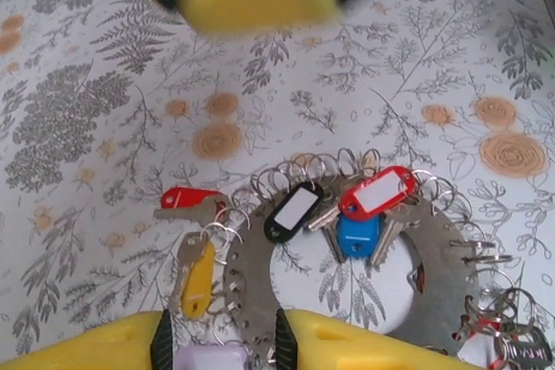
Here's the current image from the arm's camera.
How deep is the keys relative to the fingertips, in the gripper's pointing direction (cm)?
18.2 cm.

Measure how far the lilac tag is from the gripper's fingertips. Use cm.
17.7 cm.

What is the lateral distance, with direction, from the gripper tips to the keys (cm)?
Right by 9.8 cm.

